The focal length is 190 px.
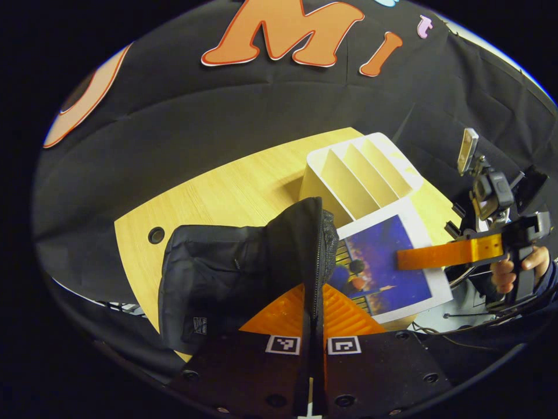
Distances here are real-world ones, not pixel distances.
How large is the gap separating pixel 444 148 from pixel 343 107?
32.64 inches

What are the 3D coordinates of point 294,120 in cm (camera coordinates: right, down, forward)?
(4.4, -36.0, 59.7)

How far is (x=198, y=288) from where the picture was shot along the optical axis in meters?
0.323

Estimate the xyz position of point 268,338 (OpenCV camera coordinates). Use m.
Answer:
(-0.008, 0.064, 0.064)

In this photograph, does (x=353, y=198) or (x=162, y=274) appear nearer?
(x=162, y=274)

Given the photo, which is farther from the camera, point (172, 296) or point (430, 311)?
point (430, 311)

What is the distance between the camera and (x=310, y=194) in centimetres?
43.4

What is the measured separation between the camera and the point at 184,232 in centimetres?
38.9

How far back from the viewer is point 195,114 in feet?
1.192

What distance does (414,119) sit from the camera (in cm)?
83.9

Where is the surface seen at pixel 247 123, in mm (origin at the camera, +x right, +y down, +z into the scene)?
(-103, -287, 497)

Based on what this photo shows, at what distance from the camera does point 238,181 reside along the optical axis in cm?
58.2

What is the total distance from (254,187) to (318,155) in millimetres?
242

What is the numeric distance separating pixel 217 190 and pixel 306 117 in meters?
0.429

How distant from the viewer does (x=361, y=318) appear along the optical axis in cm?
7.9

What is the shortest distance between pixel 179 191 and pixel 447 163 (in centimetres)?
153.9

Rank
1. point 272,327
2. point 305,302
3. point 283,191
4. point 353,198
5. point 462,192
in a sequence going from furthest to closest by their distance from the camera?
point 462,192 > point 283,191 > point 353,198 > point 305,302 > point 272,327

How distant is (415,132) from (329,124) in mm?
711

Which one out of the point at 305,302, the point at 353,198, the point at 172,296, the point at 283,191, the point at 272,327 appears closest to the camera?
the point at 272,327

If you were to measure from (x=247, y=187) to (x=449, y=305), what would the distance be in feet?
6.660

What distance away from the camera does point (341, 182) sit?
17.08 inches

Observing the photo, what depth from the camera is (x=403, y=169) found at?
0.477 metres

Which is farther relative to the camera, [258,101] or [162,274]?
[258,101]
